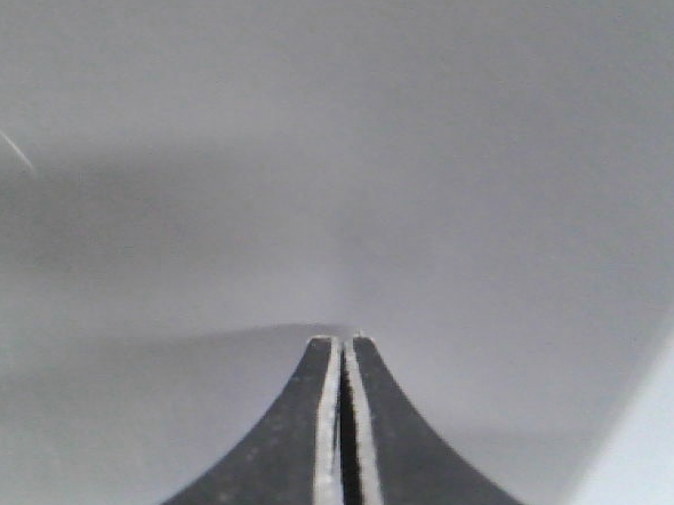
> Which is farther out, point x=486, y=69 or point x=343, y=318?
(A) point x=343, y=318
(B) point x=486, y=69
A
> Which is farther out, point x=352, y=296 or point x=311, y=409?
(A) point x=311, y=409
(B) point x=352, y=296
B
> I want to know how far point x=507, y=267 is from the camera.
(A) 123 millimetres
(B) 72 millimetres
A
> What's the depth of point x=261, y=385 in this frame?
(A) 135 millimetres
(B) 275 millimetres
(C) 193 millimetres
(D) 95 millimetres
A
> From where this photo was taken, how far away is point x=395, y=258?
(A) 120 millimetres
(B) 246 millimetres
A
